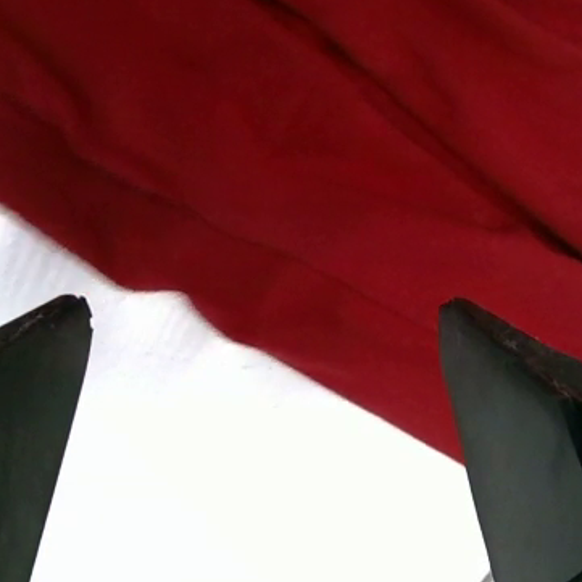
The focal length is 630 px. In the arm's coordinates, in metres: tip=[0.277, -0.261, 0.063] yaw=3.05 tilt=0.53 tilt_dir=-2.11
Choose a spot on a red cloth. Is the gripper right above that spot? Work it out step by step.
Red cloth: pixel (328, 89)
Where the gripper would land: (234, 238)
Gap right in the image: about 0.027 m
Gap up in the image: about 0.042 m
Image right, in the arm's axes = (cos(yaw), sin(yaw)) = (cos(3.05), sin(3.05)) = (-0.996, 0.091)
Image up, in the arm's axes = (-sin(yaw), cos(yaw)) = (-0.091, -0.996)
Move = gap right * image right + gap up * image up = 0.027 * (-0.996, 0.091) + 0.042 * (-0.091, -0.996) = (-0.031, -0.039) m
New position = tip + move = (0.277, -0.261) + (-0.031, -0.039) = (0.246, -0.300) m
Length of the move = sqrt((-0.031)^2 + (-0.039)^2) = 0.050 m
Lined up (within 0.02 m)? 0.050 >= 0.02, so no
